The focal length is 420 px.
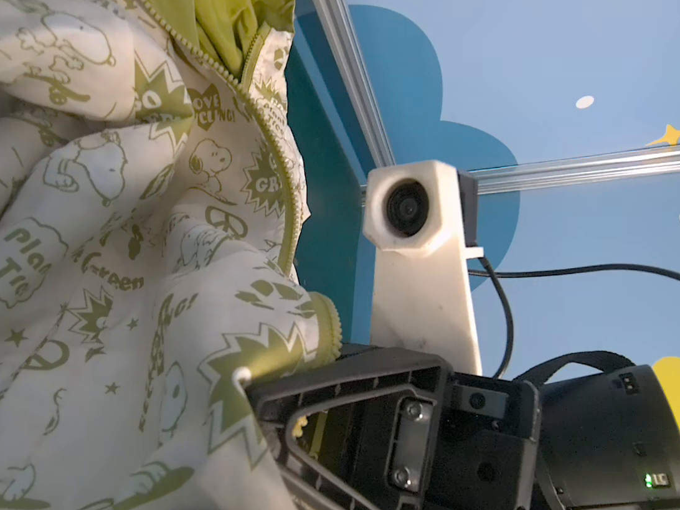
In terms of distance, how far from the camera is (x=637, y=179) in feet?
2.416

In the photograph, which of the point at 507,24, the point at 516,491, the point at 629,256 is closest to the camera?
the point at 516,491

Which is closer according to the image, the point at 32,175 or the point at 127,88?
the point at 32,175

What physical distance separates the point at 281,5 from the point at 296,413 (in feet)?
1.423

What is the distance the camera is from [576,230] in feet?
2.424

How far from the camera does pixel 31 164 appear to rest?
0.553ft

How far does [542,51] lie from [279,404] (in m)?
0.616

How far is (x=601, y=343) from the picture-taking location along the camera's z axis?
676 mm

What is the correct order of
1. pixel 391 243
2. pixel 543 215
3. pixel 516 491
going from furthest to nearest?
pixel 543 215, pixel 391 243, pixel 516 491

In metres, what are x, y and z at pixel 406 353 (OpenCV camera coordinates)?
(0.023, 0.034, 0.147)

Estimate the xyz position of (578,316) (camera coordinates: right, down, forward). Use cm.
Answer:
(38.4, 9.9, 69.7)

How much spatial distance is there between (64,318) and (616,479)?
0.243 meters

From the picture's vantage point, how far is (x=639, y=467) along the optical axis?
17.2cm

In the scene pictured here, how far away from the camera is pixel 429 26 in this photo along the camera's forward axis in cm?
56.7

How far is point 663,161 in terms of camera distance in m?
0.719

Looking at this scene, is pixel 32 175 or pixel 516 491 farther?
pixel 32 175

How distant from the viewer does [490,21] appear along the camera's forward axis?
1.830ft

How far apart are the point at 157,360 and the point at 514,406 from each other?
0.119 m

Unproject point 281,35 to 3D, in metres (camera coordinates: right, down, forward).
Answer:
(-0.060, -0.197, 0.433)

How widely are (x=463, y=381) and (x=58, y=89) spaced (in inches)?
7.72

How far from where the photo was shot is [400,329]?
16.9 cm

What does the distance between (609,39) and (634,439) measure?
54.3 centimetres

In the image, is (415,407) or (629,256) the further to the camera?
(629,256)
